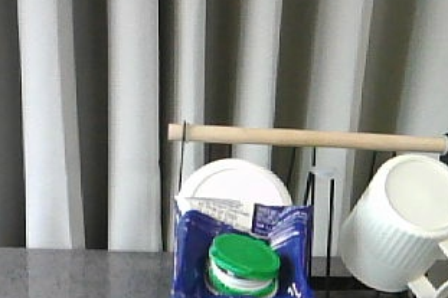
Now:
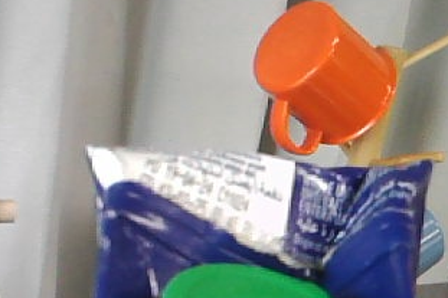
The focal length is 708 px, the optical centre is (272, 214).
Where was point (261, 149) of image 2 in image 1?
out of view
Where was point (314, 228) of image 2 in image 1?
out of view
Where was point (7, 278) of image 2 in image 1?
hidden
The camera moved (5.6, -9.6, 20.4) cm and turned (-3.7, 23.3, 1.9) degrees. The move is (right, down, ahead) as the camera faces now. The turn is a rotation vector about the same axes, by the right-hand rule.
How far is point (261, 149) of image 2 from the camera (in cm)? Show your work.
In image 1: out of view, so can't triangulate
Depth: about 63.5 cm
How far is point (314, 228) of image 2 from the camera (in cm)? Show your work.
In image 1: out of view, so can't triangulate
Depth: about 12.2 cm
